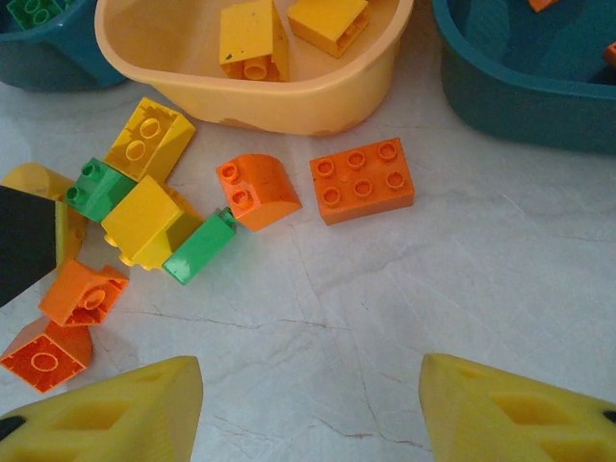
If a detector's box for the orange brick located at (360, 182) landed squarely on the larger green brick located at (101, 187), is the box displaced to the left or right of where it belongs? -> left
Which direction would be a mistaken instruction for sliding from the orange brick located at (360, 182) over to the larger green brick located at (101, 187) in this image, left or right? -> right
